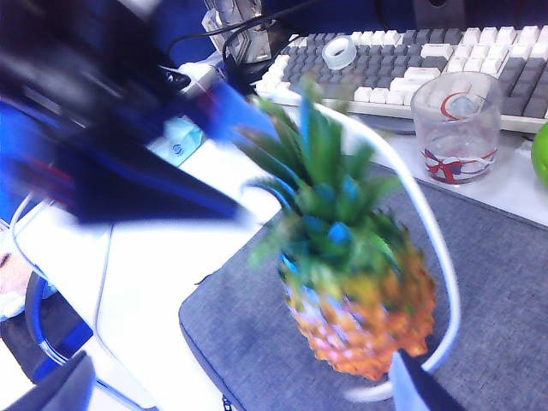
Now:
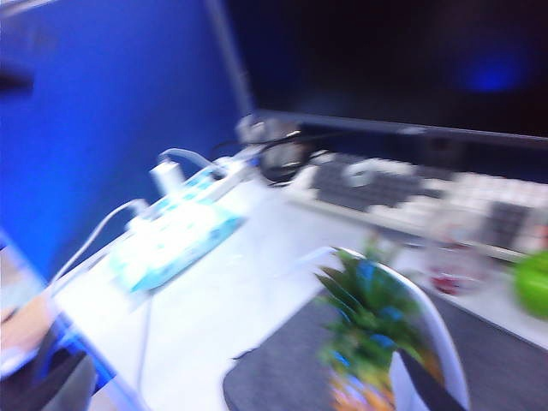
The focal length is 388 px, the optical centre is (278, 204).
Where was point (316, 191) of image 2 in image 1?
[287, 85]
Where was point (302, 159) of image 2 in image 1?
[272, 51]
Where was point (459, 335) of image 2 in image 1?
[457, 229]
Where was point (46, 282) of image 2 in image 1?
[8, 225]
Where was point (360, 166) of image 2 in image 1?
[339, 44]
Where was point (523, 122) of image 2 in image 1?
out of view
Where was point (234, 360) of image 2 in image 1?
[195, 285]
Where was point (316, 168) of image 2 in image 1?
[287, 57]
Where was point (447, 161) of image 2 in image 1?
[445, 18]
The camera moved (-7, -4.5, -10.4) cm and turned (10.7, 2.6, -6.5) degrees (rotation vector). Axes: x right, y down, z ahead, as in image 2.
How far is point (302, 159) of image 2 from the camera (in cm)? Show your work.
Match in image 1: (272, 51)
Lens distortion: small
Corrected for the turn = (272, 51) rotated by (-10.7, -2.6, 6.5) degrees = (268, 129)
Parallax in x = 268 - 302 = -34 px
Pixels from centre = 268 - 278 = -10 px
Depth = (focal length · move right - pixels from centre · move ahead) / parallax = (388 · (-7) - (-10) · (-10.4)) / (-34) = (-2716 - 104) / (-34) = -2820 / (-34) = 82.9 cm
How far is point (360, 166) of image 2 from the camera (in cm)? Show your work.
Match in image 1: (339, 44)
Lens distortion: small
Corrected for the turn = (339, 44) rotated by (-10.7, -2.6, 6.5) degrees = (331, 131)
Parallax in y = 131 - 166 = -35 px
Pixels from centre = 131 - 204 = -73 px
Depth = (focal length · move down - pixels from centre · move ahead) / parallax = (388 · (-4.5) - (-73) · (-10.4)) / (-35) = (-1746 - 759.2) / (-35) = -2505.2 / (-35) = 71.6 cm
